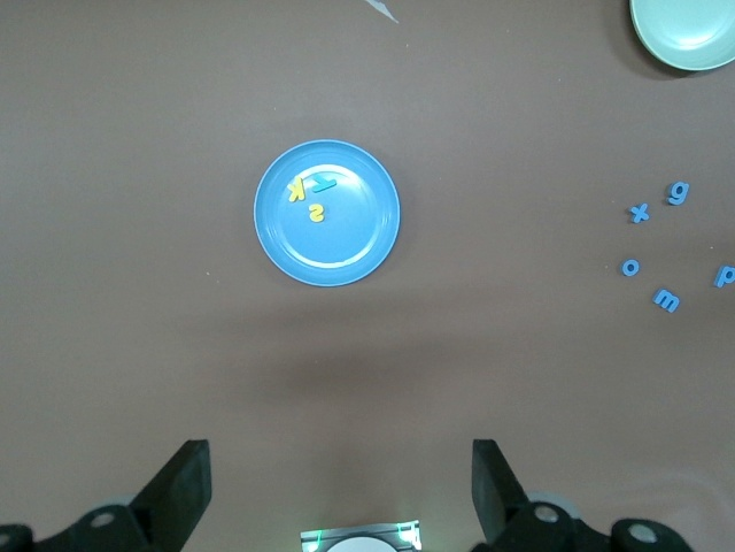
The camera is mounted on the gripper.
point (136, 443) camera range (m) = 0.682
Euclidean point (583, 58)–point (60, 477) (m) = 0.991
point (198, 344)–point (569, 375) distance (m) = 0.572
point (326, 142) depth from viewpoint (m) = 0.590
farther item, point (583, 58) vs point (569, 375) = point (569, 375)
